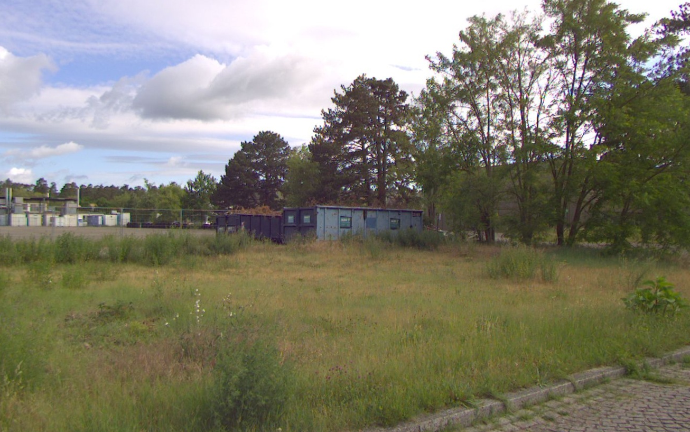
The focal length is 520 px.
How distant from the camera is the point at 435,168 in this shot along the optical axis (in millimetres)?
21959

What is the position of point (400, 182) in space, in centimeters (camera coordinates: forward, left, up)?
(5899, -608, 356)

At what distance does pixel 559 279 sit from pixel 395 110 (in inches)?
2093

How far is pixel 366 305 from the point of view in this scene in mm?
8715

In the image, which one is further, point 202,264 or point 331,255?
point 331,255

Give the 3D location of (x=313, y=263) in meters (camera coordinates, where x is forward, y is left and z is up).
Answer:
(15.17, 0.94, -1.33)

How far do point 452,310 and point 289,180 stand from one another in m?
69.9

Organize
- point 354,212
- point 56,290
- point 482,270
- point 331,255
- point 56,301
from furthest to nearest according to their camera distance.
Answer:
1. point 354,212
2. point 331,255
3. point 482,270
4. point 56,290
5. point 56,301

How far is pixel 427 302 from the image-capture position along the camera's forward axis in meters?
8.67

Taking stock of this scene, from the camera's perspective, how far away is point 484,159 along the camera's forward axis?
24532 millimetres

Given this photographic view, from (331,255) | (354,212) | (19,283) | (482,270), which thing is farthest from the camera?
(354,212)

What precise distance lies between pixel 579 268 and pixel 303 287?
7.32 meters

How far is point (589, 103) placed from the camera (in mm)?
18314

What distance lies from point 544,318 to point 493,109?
18986mm

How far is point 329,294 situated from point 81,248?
832cm

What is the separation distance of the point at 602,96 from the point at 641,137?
2.66m

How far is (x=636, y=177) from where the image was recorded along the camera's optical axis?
18223mm

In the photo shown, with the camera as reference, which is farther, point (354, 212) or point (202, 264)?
point (354, 212)

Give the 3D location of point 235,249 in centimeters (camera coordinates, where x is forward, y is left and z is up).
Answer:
(1699, 365, -106)

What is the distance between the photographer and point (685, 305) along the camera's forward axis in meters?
8.39

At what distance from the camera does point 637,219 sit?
21132mm

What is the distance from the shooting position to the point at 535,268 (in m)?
13.1

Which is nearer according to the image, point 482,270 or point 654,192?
point 482,270
